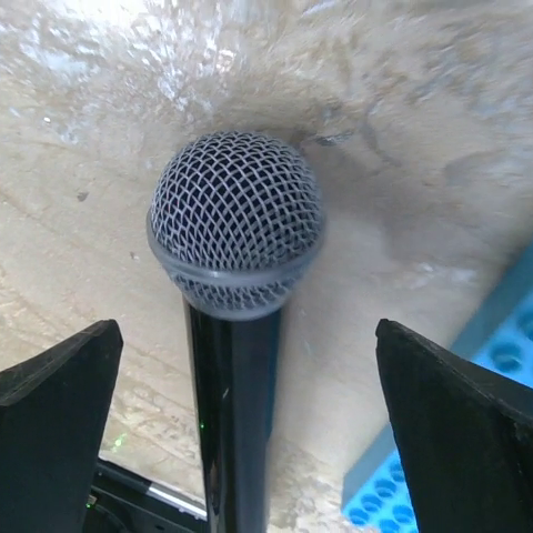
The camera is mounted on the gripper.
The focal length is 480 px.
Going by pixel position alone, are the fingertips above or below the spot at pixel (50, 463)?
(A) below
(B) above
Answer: (B)
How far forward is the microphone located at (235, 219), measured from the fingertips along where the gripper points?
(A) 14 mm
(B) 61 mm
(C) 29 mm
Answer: (A)
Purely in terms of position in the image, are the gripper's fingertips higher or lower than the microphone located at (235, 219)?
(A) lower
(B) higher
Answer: (A)
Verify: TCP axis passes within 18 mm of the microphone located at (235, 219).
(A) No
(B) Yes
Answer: (A)
